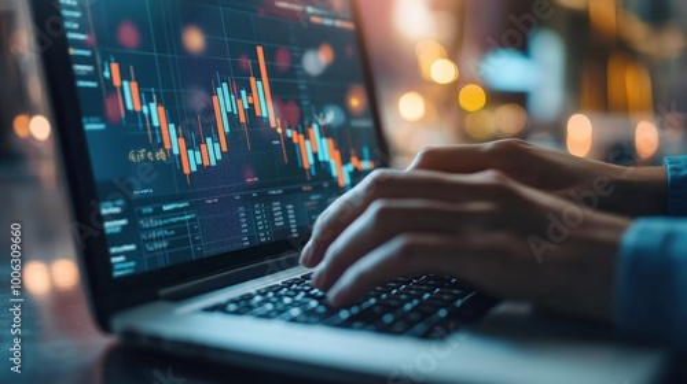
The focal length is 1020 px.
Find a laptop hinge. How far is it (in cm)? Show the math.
Location: (228, 279)
Endpoints: (160, 296), (297, 259)
Size in the image = sqrt((297 - 160)^2 + (296 - 259)^2) = 142 px
Real size: about 10.1 cm
Distance from the camera = focal length * real size / size in the image = 1020 * 10.1 / 142 = 72.5 cm
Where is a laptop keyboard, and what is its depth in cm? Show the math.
Location: (374, 312)
Endpoints: (204, 309), (489, 306)
Size in the image = sqrt((489 - 204)^2 + (309 - 306)^2) = 285 px
Real size: about 17.9 cm
Distance from the camera = focal length * real size / size in the image = 1020 * 17.9 / 285 = 64.1 cm
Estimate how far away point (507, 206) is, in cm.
63.1
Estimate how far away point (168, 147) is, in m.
0.72
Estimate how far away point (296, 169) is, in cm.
86.6
